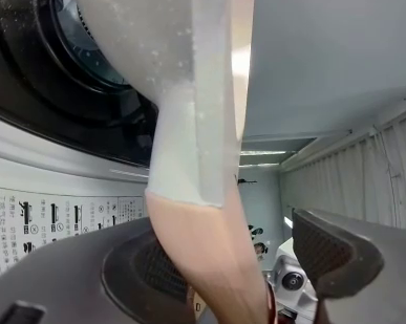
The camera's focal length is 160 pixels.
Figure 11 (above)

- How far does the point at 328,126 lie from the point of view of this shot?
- Roughly 136 cm from the viewpoint.
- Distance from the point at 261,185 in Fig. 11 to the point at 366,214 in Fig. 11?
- It comes to 351 cm.
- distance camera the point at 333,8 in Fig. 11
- 27 cm or so.
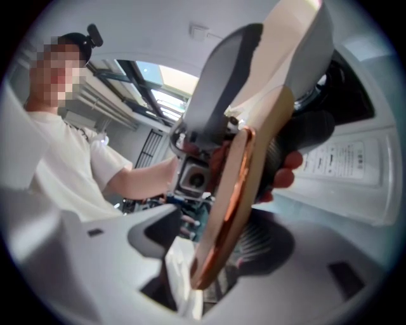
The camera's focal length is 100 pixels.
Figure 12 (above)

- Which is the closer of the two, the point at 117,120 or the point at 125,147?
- The point at 117,120 is closer.
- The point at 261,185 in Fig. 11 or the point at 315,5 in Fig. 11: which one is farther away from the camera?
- My answer is the point at 261,185 in Fig. 11.
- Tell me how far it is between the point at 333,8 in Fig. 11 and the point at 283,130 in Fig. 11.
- approx 135 cm
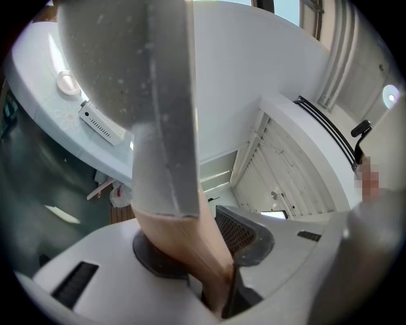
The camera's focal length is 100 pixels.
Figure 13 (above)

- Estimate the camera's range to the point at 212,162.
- About 277 cm from the camera.
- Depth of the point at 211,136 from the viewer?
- Its depth is about 158 cm.
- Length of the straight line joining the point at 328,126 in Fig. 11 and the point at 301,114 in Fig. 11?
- ~58 cm
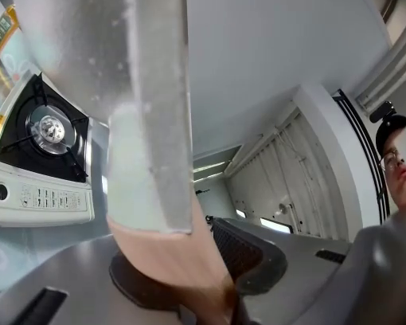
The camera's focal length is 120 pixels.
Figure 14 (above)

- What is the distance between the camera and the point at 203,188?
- Roughly 504 cm.
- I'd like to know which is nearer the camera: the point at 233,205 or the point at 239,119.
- Going with the point at 239,119.
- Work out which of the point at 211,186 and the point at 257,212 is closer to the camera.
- The point at 257,212, by the look of it.
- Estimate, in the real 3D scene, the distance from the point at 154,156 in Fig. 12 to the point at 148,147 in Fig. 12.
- It's about 65 cm.
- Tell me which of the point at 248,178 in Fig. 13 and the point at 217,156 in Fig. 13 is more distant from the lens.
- Looks like the point at 248,178 in Fig. 13.
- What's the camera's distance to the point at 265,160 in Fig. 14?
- It's about 258 cm away.
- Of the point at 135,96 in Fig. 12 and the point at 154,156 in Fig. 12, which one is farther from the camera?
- That's the point at 154,156 in Fig. 12.
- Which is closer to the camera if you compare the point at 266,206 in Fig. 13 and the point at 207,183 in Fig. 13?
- The point at 266,206 in Fig. 13 is closer.
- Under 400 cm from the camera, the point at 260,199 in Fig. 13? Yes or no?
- Yes
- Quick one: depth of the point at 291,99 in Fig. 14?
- Estimated at 117 cm.
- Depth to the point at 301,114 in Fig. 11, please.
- The depth is 115 cm.
